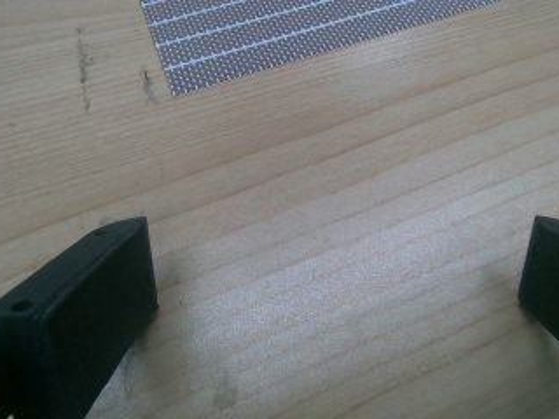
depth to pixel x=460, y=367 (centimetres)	9.2
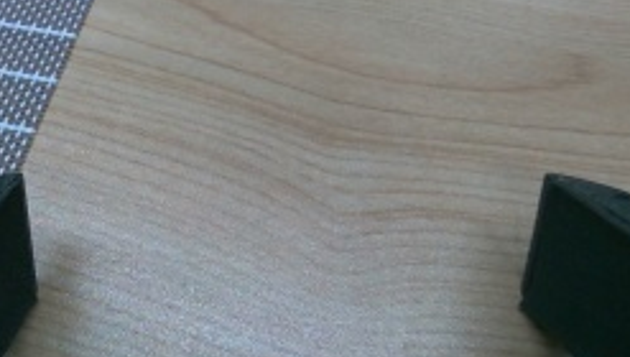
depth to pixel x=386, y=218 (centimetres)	10.9
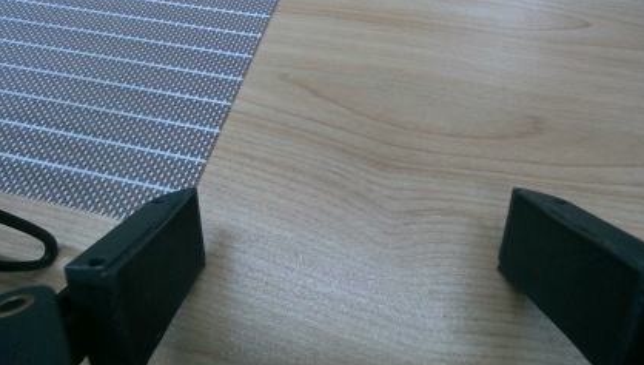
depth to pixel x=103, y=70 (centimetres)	13.3
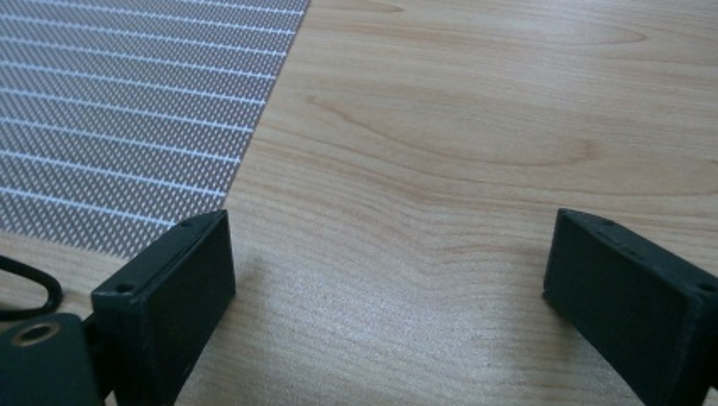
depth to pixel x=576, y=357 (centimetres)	9.2
